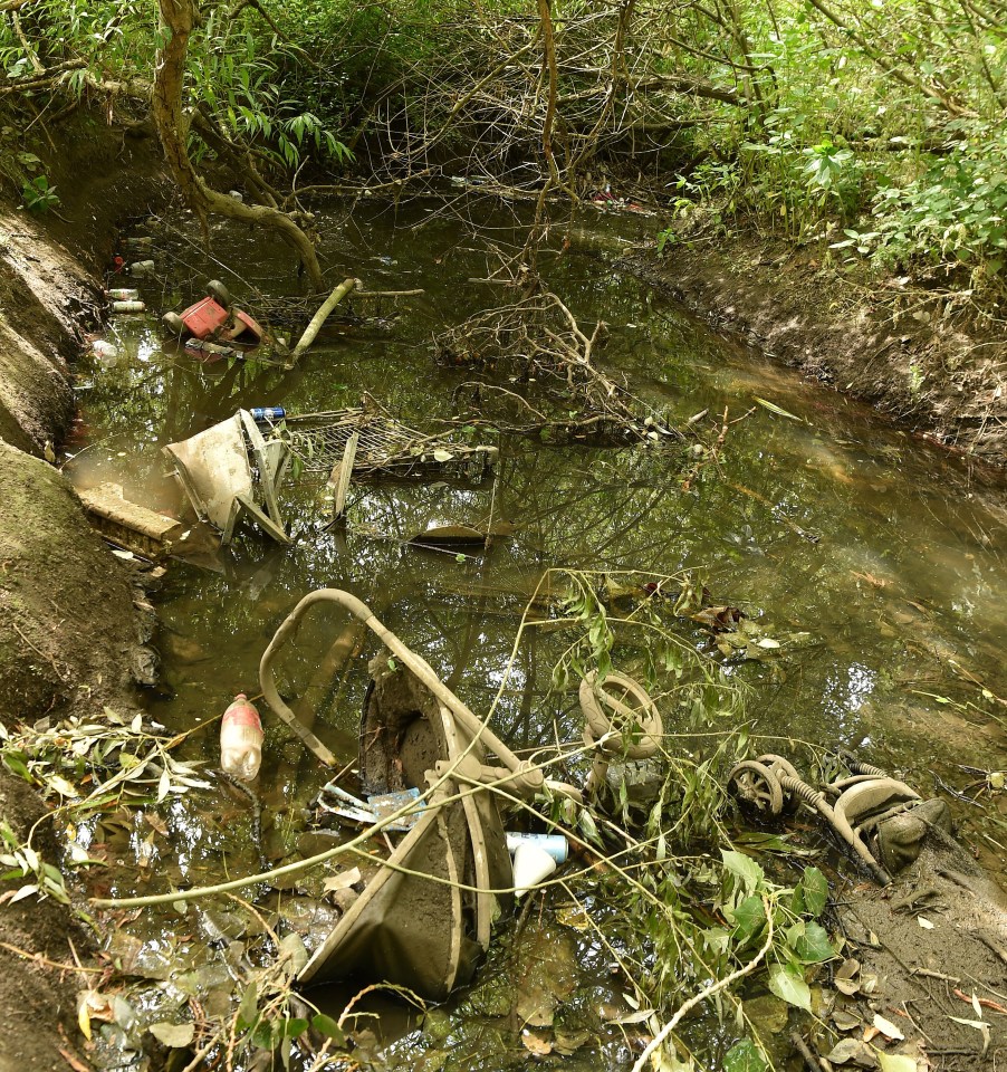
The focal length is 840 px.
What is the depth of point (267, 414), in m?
4.78
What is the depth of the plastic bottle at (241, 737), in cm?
283.0
